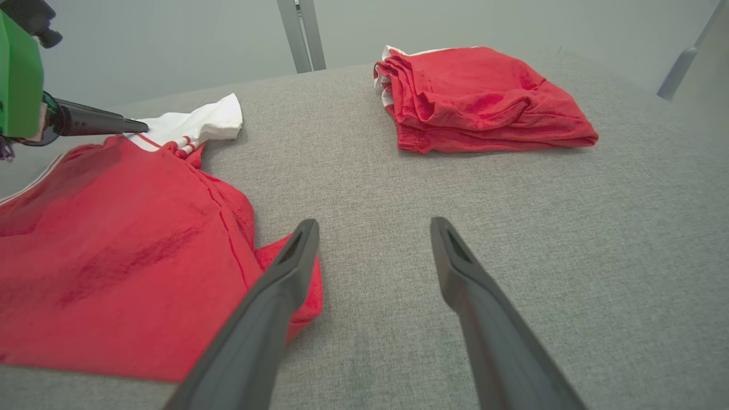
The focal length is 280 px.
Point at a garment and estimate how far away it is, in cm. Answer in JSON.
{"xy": [469, 101], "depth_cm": 21.2}
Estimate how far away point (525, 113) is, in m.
0.213
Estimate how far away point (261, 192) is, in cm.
23.0
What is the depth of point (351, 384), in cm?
14.7
